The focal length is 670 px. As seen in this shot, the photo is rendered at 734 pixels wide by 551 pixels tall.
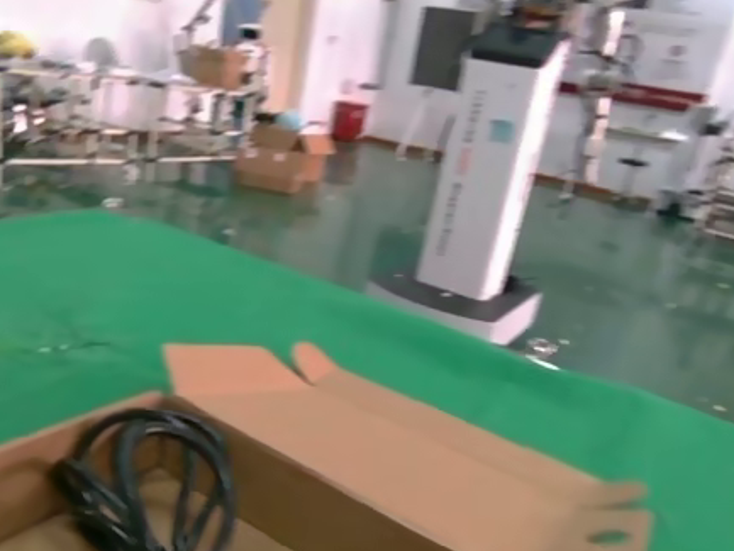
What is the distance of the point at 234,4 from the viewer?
19.083 feet

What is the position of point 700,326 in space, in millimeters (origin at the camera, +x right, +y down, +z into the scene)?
(1743, 270, 3603)

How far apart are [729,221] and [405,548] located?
20.736 ft

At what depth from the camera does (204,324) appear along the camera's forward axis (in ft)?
2.12

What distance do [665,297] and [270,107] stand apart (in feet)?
13.34

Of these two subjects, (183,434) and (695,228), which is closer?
(183,434)

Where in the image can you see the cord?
(161,516)

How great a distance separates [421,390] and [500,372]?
0.11 m

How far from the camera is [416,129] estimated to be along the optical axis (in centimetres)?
732.1

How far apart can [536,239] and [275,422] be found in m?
4.49

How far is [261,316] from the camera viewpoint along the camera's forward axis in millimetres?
693

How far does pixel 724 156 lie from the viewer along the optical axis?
5654 millimetres

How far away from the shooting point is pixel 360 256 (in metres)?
3.91

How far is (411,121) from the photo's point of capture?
7.34 meters

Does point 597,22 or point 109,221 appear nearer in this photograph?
point 109,221

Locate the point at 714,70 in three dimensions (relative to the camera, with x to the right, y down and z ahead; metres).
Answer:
(2.987, -1.765, 6.035)

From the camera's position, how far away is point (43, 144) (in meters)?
4.79

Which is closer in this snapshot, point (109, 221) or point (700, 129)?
point (109, 221)
